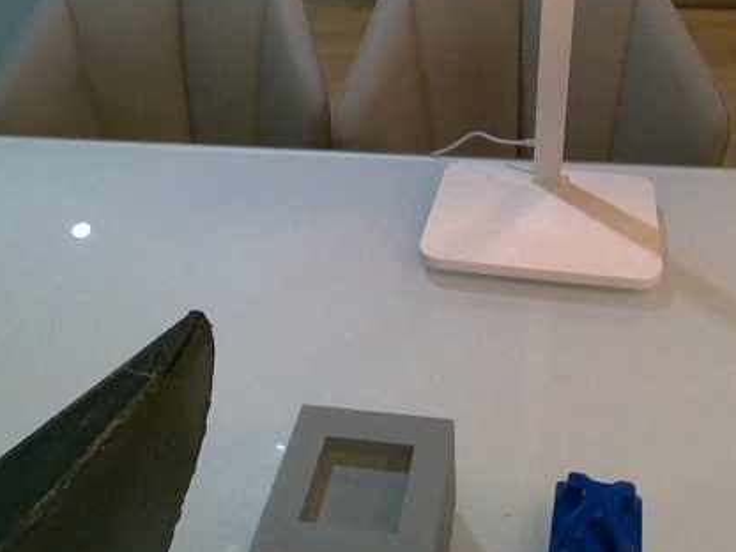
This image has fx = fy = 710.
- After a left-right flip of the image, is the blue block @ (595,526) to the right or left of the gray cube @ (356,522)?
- left
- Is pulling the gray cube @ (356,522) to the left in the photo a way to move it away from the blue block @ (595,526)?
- yes
